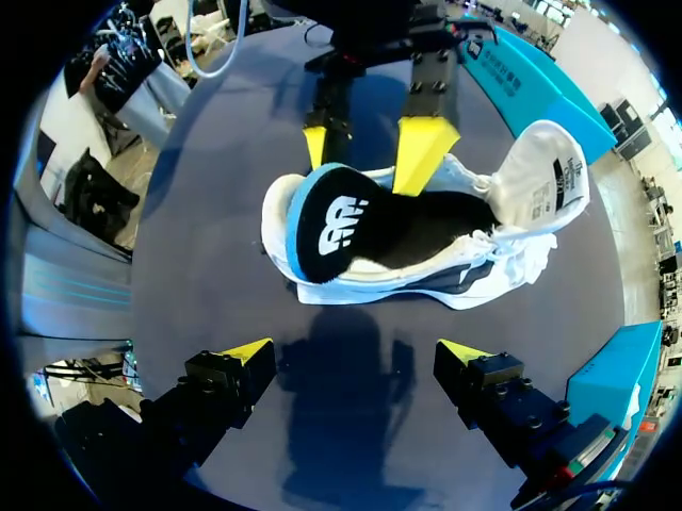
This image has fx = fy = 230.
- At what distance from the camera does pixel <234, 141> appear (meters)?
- 0.254 meters
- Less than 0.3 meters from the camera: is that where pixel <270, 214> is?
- yes
